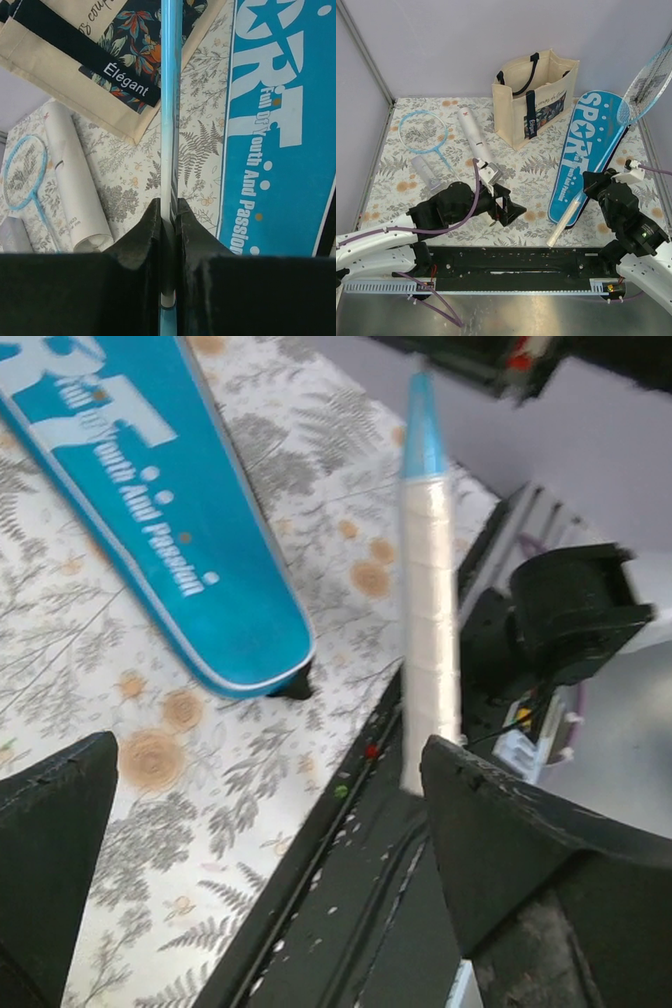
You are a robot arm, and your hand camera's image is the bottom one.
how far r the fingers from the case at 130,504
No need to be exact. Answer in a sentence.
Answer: Measured at the fingertips, my distance to the case at 130,504 is 322 millimeters.
